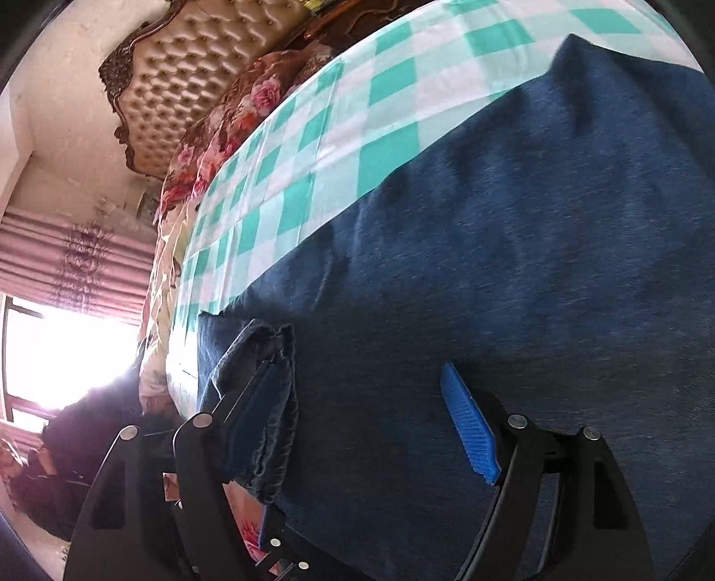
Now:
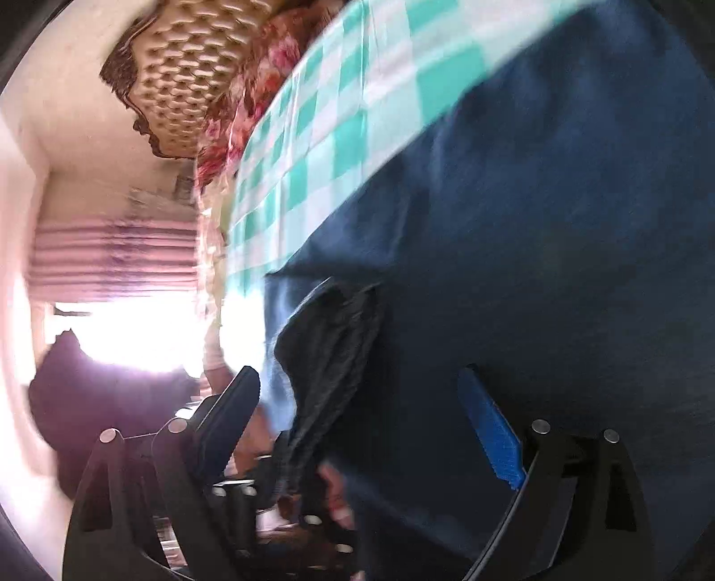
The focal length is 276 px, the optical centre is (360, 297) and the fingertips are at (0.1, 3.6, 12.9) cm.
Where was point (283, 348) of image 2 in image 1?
[223, 376]
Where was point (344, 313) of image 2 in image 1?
[272, 348]
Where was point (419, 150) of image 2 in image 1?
[346, 221]
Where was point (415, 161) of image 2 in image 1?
[342, 230]
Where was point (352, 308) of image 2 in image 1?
[278, 345]
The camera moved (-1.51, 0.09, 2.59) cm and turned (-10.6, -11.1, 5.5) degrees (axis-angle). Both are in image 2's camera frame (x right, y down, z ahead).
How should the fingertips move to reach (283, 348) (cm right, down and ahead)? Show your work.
Same point in image 1: (223, 376)
Lens distortion: too large to triangulate
Estimated depth ≈ 15.5 cm
Right of the camera ≈ -4.5 cm
Down from the camera ≈ 3.0 cm
From the fingertips = (right, down, depth) - fingertips = (-4.5, 3.0, 15.5) - (0.1, 3.6, 12.9) = (-4.6, -0.6, 2.6) cm
Between the fingers? no
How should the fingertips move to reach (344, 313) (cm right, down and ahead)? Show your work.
Same point in image 1: (272, 348)
Lens distortion: too large to triangulate
Estimated depth ≈ 16.5 cm
Right of the camera = (x - centre x) × depth / focal length = (344 - 360) × 16.5 / 276 = -1.0 cm
Down from the camera = (y - centre y) × depth / focal length = (313 - 297) × 16.5 / 276 = 1.0 cm
From the fingertips = (right, down, depth) - fingertips = (-1.0, 1.0, 16.5) - (0.1, 3.6, 12.9) = (-1.1, -2.6, 3.6) cm
Between the fingers? no
